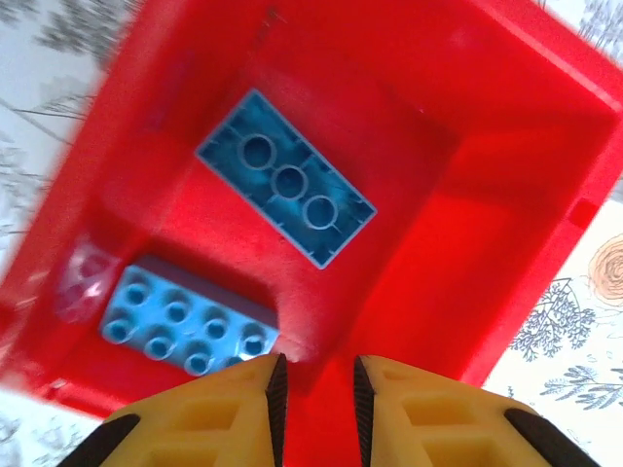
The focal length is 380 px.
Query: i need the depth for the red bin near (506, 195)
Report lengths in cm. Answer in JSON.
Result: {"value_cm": 12.5}
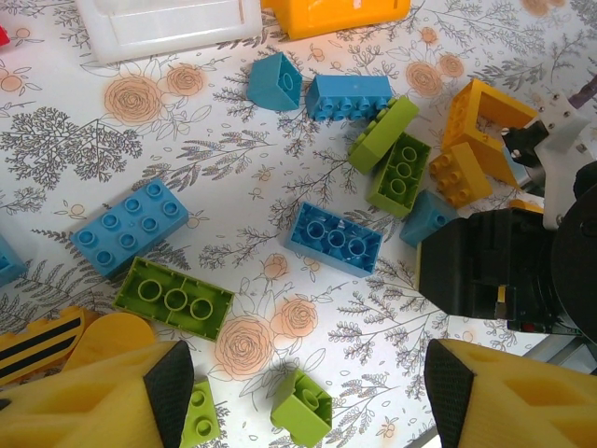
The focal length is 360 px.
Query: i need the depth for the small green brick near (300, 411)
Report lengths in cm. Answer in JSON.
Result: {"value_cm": 20.6}
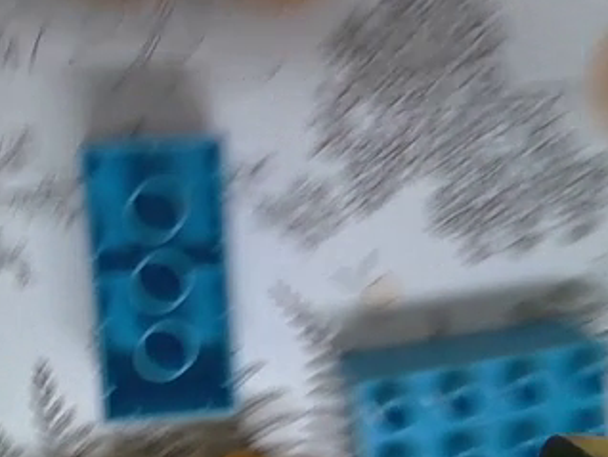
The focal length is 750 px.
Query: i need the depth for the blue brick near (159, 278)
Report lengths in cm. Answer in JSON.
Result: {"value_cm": 16.3}
